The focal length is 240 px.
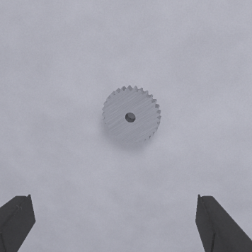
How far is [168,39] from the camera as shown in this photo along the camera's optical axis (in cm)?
17.4

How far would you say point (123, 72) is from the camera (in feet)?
0.630

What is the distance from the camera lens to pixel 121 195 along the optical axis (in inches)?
9.75

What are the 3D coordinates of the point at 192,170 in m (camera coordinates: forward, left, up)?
(0.214, -0.062, -0.041)

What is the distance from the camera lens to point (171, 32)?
171 millimetres

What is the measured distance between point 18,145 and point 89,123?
88 mm

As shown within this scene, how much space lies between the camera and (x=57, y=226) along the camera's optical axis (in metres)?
0.296

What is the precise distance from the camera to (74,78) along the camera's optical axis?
205 mm

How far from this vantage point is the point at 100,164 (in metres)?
0.237

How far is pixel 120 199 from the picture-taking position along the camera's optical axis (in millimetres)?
251

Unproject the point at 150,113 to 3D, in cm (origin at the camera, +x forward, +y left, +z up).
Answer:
(19.2, -2.0, 1.0)
